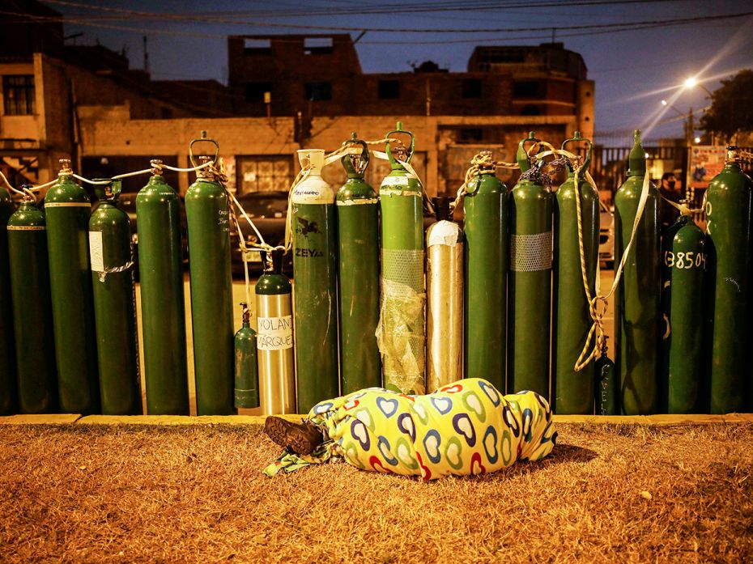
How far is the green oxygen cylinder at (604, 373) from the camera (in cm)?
305.3
